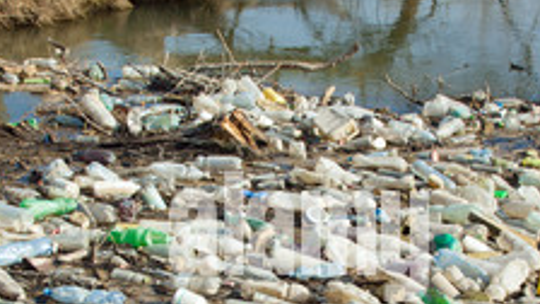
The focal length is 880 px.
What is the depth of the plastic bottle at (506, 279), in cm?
503.1
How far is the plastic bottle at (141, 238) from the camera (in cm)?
540.6
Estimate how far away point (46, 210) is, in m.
5.863
